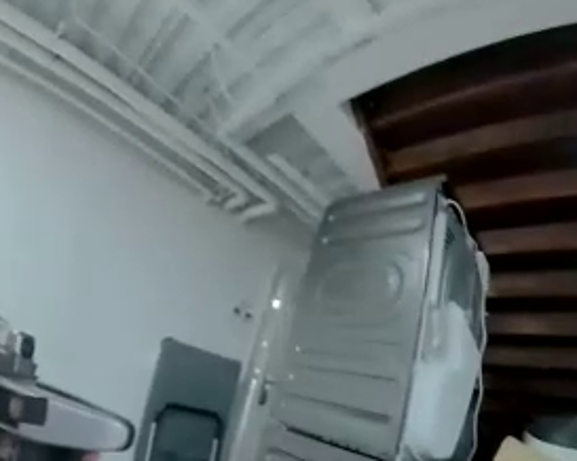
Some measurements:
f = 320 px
Q: Kindly provide the distance between point 525,415 and point 239,214.
1: 2.60 metres
2: 5.24 metres
A: 1: 2.60 metres
Q: Kindly provide the distance between point 351,26 and point 362,447.
1: 0.46 metres
2: 1.04 metres
3: 1.58 metres
4: 0.69 metres
A: 3: 1.58 metres
Q: Kindly provide the distance between point 406,146 and point 377,60.
1: 0.39 metres
2: 0.55 metres
A: 2: 0.55 metres
